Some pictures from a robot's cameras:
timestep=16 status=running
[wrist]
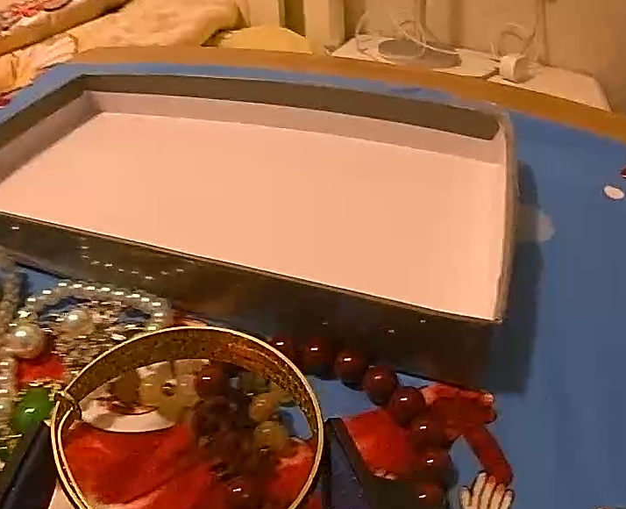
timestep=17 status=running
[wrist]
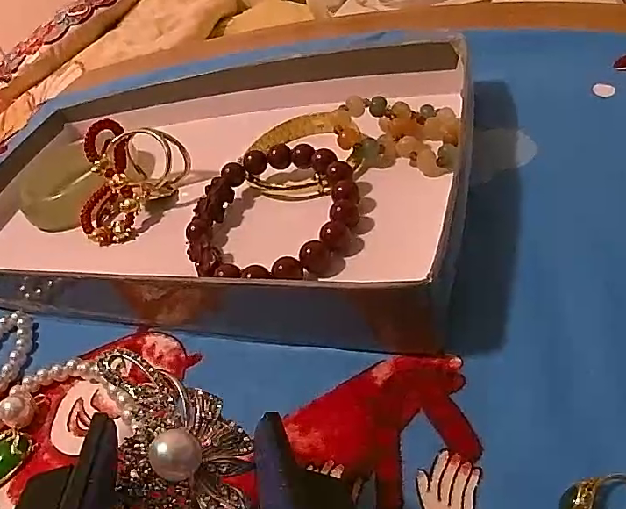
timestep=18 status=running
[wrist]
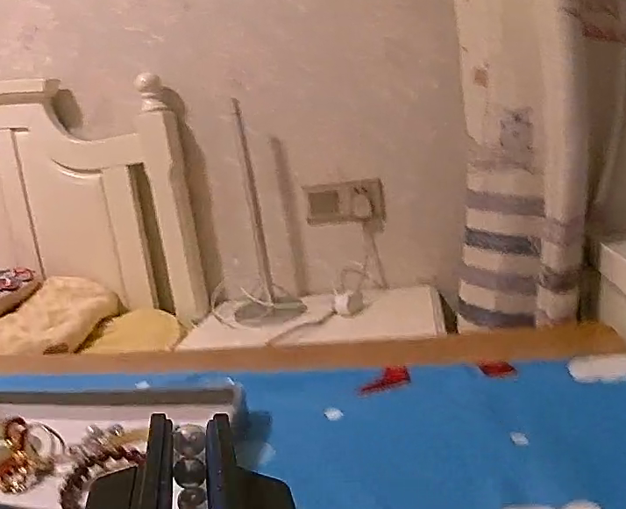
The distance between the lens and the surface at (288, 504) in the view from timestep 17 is eight centimetres.
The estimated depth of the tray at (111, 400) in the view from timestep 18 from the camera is forty-five centimetres.
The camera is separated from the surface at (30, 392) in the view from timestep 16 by sixteen centimetres.
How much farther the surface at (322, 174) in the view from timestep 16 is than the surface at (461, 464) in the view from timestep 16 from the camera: thirteen centimetres.
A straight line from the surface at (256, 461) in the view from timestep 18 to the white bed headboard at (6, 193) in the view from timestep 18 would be one hundred twenty-three centimetres long.
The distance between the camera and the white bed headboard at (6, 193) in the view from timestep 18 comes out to one hundred twenty-eight centimetres.
